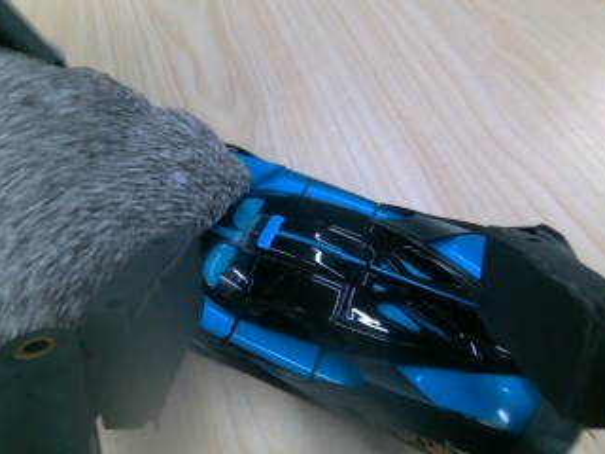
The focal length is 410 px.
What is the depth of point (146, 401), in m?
0.066
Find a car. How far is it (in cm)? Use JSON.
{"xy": [343, 273], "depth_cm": 11.3}
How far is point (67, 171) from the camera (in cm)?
11.3
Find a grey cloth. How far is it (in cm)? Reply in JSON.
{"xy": [104, 169], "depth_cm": 11.6}
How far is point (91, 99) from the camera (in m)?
0.126
